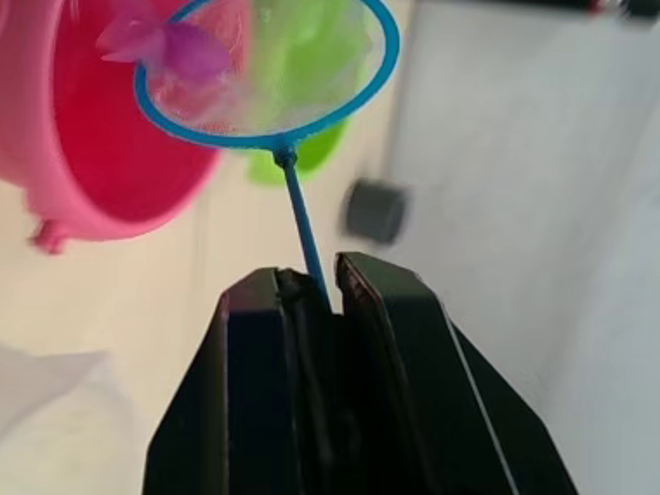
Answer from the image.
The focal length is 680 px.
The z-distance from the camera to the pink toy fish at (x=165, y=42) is 0.184 meters.
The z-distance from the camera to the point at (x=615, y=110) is 0.656 meters.
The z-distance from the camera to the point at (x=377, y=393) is 0.065 meters.
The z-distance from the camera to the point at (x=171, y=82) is 0.180 meters.
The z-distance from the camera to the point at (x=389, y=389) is 0.064 meters.
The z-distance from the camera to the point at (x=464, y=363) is 0.068 meters.
